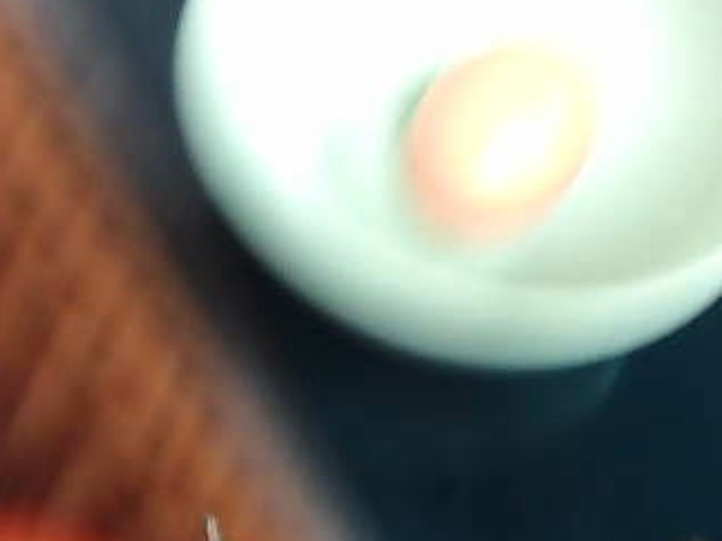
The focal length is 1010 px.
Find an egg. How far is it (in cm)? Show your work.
Location: (504, 126)
Edges: (500, 48), (500, 238)
Span in pixels = 238 - 48 = 190 px
Physical span ≈ 5.3 cm
Depth = focal length * physical span / span in pixels = 1010 * 5.3 / 190 = 28.2 cm
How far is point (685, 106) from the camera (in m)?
0.268
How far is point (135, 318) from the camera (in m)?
0.188
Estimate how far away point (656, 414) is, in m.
0.270
